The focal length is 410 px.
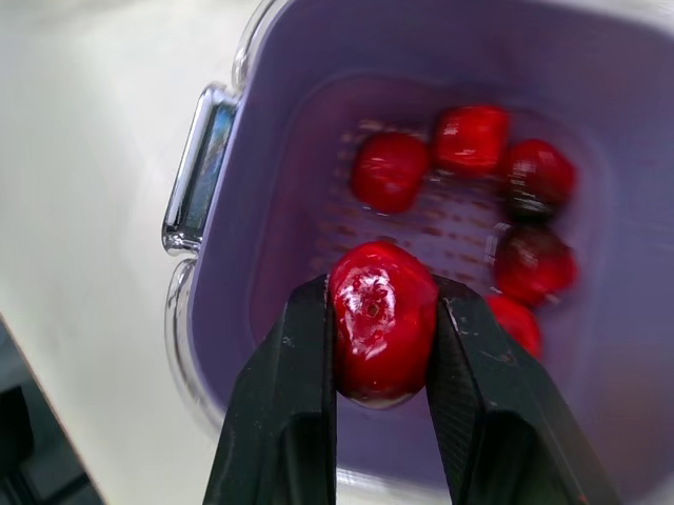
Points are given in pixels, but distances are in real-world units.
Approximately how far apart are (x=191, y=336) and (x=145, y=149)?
0.110 meters

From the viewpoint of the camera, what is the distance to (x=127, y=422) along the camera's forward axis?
17.2 cm

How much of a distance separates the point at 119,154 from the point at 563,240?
18.9cm

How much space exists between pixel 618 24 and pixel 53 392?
239 millimetres

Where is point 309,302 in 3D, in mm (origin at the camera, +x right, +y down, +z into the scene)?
(-5, 9, 76)

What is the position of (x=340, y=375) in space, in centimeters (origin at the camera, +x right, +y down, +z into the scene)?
(0.1, 2.1, 7.3)

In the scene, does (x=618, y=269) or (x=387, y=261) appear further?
(x=618, y=269)

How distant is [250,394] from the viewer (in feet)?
0.198

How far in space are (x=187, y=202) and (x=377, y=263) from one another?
58 mm

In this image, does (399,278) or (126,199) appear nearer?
(399,278)

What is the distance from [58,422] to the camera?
0.176m

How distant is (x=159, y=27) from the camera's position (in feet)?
0.604

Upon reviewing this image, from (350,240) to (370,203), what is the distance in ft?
0.057

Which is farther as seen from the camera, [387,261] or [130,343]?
[130,343]

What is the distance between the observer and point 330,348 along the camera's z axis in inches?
2.57

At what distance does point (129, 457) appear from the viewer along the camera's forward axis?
171 mm

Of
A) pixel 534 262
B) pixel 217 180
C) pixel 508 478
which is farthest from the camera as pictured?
pixel 534 262

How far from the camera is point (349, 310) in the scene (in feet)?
0.244

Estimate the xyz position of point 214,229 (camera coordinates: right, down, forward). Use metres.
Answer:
(-0.032, -0.006, 0.106)

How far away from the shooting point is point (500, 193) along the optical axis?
0.167 meters

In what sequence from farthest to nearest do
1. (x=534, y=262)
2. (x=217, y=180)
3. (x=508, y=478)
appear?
1. (x=534, y=262)
2. (x=217, y=180)
3. (x=508, y=478)

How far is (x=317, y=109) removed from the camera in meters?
0.158
